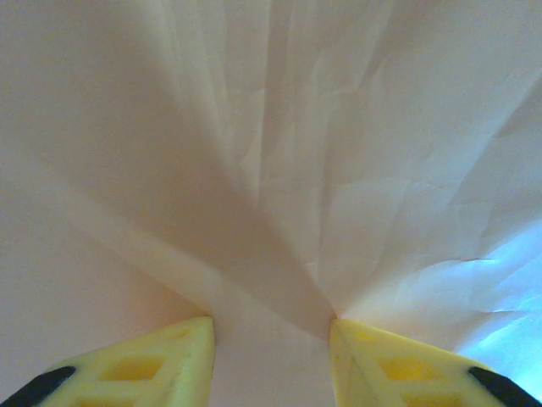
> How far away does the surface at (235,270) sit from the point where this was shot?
8.2 cm
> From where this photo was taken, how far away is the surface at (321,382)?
10.3 cm
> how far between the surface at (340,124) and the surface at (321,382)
8.1 cm
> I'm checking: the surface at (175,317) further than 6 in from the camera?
no
